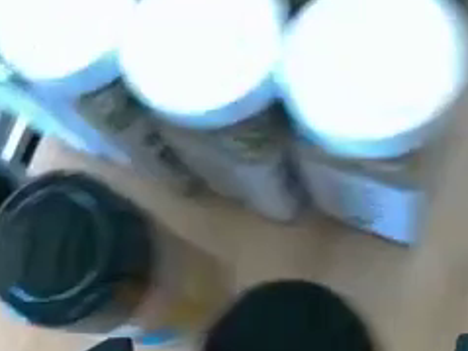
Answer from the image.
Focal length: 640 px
With y measured upward from the image's bottom edge, which of the black cap at column 69, row 234 or the white-capped jar at column 378, row 38 comes first when sorting by y ascending?
A) the black cap
B) the white-capped jar
A) the black cap
Would turning the camera right swing it away from or toward the black cap at column 69, row 234?
A) toward
B) away from
B) away from
Which image half, right or left, should the arm drop a lid in so it shares a side with the white-capped jar at column 378, row 38?
A) left
B) right
B) right
Supposing the image were spun a quarter turn twice, would the black cap at column 69, row 234 lie to the right or left of the white-capped jar at column 378, row 38?
A) right
B) left
A) right
